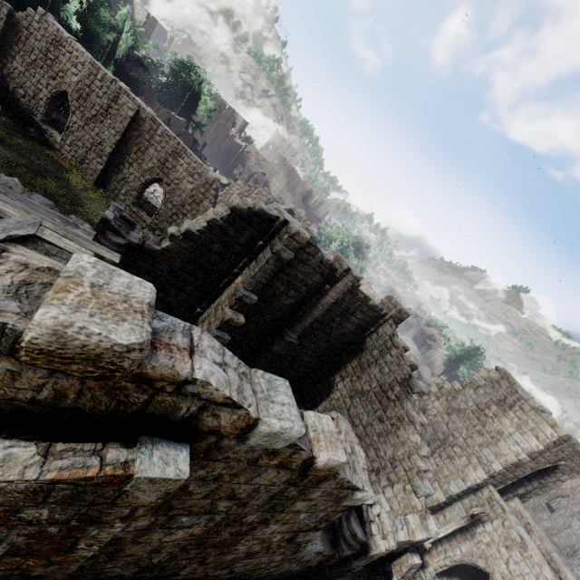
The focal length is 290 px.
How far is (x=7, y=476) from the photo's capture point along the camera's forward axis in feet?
6.23

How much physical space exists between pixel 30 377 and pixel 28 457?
614 millimetres

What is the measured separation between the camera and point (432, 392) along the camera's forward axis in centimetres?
1867

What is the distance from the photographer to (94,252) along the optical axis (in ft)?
18.2

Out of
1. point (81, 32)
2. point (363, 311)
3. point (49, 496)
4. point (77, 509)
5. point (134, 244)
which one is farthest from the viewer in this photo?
point (81, 32)

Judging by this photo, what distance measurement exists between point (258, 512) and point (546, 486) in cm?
2022

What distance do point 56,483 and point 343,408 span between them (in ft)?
53.4

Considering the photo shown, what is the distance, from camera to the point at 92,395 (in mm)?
2166

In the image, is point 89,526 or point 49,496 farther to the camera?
point 89,526

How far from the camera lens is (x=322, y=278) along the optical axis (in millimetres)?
14492

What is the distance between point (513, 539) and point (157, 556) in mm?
16903

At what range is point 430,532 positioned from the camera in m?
11.7

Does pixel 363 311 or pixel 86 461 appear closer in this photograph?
pixel 86 461

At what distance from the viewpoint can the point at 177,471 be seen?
2426 mm

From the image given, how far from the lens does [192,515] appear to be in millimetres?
4094

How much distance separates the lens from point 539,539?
15.0 meters

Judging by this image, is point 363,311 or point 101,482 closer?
point 101,482

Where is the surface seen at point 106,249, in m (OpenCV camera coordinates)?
(-3.71, -0.82, 5.86)

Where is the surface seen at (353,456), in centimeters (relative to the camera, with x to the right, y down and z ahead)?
(128, 334, 582)

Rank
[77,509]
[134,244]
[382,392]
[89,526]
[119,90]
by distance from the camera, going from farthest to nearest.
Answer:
1. [119,90]
2. [382,392]
3. [134,244]
4. [89,526]
5. [77,509]

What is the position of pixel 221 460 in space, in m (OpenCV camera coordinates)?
(-0.79, 1.96, 3.33)

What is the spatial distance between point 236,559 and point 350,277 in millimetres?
11077

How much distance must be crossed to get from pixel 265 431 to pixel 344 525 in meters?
8.06
